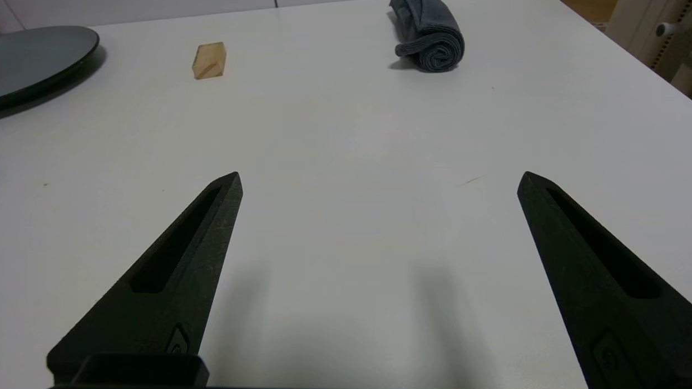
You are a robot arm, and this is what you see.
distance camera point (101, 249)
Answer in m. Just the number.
0.250
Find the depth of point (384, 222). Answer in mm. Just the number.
251
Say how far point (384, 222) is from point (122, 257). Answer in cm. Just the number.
18.0
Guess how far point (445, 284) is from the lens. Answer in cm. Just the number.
21.3
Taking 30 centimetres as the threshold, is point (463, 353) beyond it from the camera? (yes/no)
No.
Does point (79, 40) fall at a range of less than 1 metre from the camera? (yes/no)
Yes.
